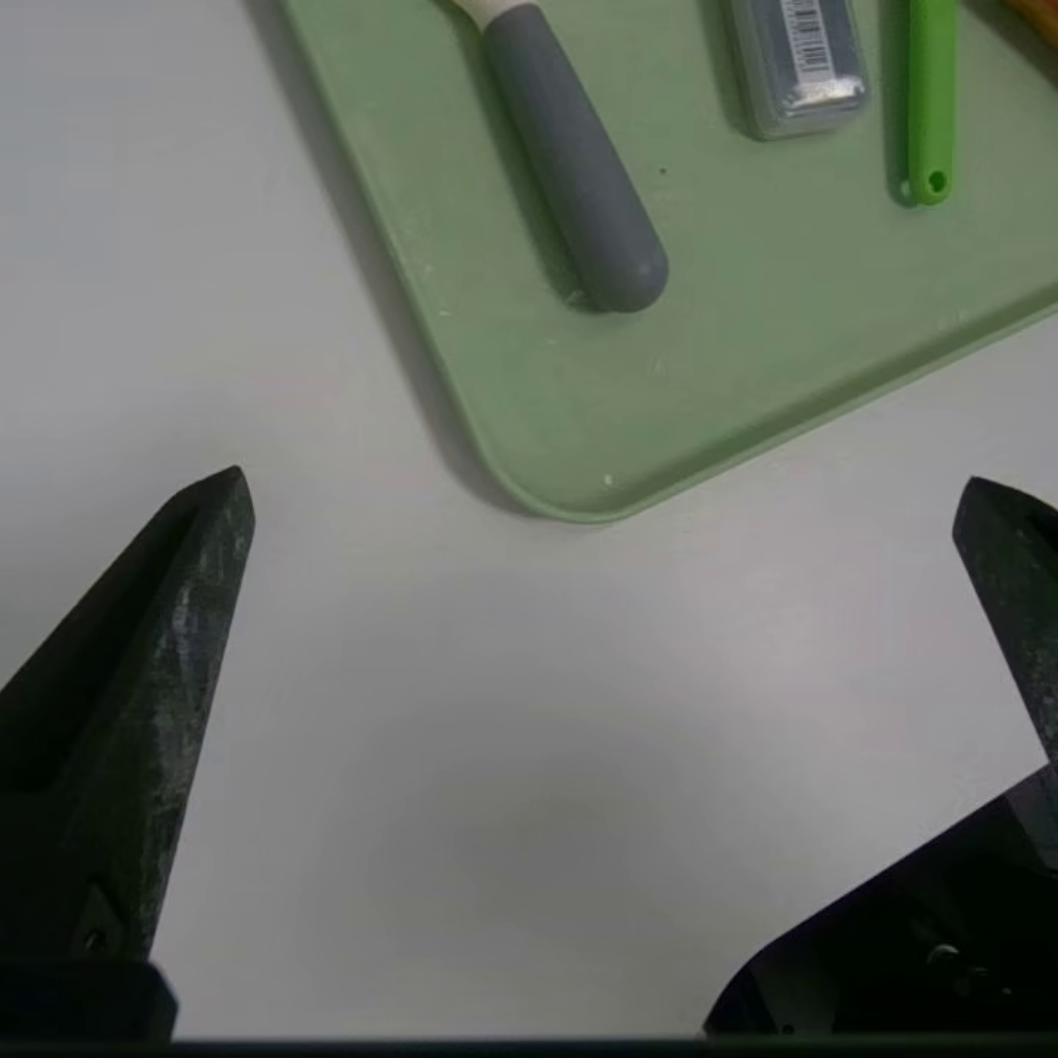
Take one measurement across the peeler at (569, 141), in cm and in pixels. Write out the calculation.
True size: about 2.3 cm
Edges: (526, 162), (605, 126)
Apparent size = sqrt((605 - 526)^2 + (162 - 126)^2) = 87 px
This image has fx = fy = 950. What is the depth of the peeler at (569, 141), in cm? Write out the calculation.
Distance from the camera = focal length * true size / apparent size = 950 * 2.3 / 87 = 25.1 cm
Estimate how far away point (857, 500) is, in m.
0.300
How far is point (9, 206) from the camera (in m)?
0.234
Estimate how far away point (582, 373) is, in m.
0.274
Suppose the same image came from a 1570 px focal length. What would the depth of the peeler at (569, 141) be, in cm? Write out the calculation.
Distance from the camera = focal length * true size / apparent size = 1570 * 2.3 / 87 = 41.5 cm
